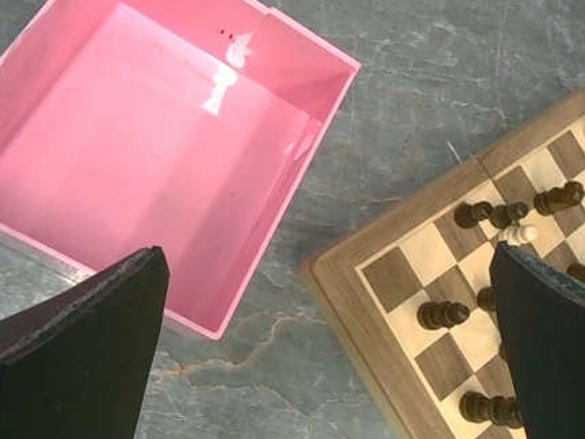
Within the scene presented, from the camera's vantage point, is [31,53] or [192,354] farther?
[192,354]

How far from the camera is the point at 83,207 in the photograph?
13.15 inches

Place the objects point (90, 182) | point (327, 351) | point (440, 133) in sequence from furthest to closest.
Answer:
point (440, 133), point (327, 351), point (90, 182)

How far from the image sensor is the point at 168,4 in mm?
344

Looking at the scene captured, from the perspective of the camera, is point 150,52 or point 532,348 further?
point 150,52

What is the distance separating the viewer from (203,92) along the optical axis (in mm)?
368

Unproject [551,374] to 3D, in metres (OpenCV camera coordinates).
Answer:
(0.048, 0.029, 0.107)

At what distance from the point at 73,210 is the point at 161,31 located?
12.5 centimetres

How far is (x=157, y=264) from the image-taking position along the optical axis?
144 mm

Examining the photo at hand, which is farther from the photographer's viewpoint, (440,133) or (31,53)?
(440,133)

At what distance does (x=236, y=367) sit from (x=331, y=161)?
14.3 centimetres

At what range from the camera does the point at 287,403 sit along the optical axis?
0.35 metres

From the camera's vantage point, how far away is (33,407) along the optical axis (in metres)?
0.09

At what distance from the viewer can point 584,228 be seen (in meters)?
0.41

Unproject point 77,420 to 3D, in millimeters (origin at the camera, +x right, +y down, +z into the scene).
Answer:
(-35, 33, 101)

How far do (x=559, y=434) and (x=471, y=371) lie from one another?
0.27 metres

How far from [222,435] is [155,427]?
0.122 ft

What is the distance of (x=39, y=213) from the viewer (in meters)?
0.33

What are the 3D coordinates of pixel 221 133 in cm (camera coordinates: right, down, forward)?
(-4.4, -5.4, 36.5)

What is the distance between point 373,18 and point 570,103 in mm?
165

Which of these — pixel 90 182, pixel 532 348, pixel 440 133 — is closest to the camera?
pixel 532 348

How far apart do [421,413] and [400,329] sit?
0.05 m

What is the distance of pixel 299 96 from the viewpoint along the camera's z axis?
372mm
